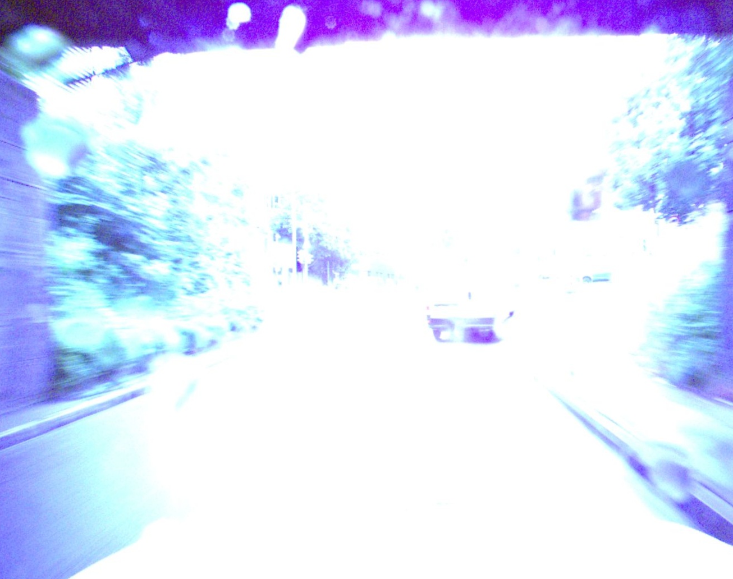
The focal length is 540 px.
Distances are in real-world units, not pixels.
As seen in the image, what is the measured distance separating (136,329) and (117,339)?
100 cm

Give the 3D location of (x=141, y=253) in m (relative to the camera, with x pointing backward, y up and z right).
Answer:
(-13.58, 0.84, -5.30)

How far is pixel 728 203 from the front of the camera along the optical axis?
21.1 feet

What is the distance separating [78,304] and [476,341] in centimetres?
879

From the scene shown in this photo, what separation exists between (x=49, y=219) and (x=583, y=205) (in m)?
7.69

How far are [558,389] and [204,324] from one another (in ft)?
26.4

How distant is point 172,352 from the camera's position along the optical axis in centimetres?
1052

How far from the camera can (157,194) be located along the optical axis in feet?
48.3

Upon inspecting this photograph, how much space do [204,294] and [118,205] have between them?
3610 mm

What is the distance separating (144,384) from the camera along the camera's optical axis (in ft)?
27.9

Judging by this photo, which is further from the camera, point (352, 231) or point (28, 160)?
point (352, 231)

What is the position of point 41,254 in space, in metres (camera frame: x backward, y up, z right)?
(-7.43, 0.45, -4.14)

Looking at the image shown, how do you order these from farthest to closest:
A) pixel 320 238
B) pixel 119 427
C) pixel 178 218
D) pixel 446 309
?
pixel 320 238 > pixel 178 218 > pixel 446 309 > pixel 119 427

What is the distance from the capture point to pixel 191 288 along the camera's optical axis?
1436cm

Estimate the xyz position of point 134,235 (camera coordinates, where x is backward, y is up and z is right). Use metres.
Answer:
(-11.68, 1.09, -4.70)

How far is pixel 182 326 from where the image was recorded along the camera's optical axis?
1157cm

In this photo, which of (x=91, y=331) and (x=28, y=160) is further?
(x=91, y=331)

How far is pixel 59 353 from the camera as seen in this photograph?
7.66m

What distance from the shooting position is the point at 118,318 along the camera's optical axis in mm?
9535

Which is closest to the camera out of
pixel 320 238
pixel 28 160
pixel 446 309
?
pixel 28 160

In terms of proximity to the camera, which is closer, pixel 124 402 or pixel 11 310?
pixel 11 310

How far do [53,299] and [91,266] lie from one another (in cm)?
315

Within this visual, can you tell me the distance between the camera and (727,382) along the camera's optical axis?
20.2ft
